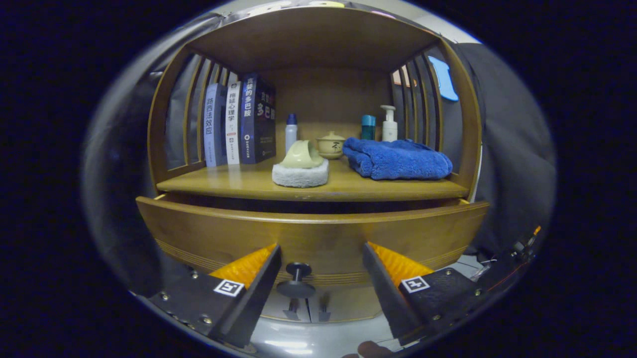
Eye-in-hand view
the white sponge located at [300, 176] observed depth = 194 mm.
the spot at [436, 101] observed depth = 230 mm.
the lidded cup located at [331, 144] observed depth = 398 mm.
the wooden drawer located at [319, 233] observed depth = 136 mm.
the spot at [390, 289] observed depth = 69 mm.
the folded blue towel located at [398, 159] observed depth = 213 mm.
